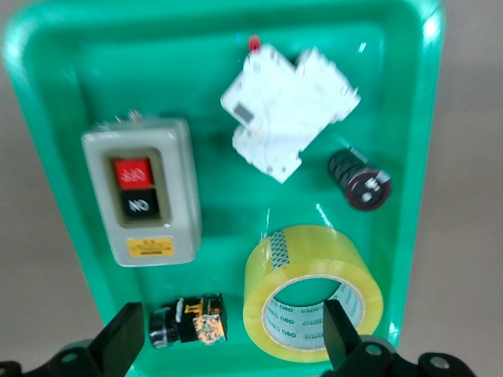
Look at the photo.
Camera-frame coordinates of the black capacitor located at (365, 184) (x right, y down, z forward), in centimetres?
[7.1, -0.5, 19.4]
the fingertips are the origin. camera axes are x right, y down, z forward. where is the tape, in centimetres?
[4.8, -1.5, 6.6]
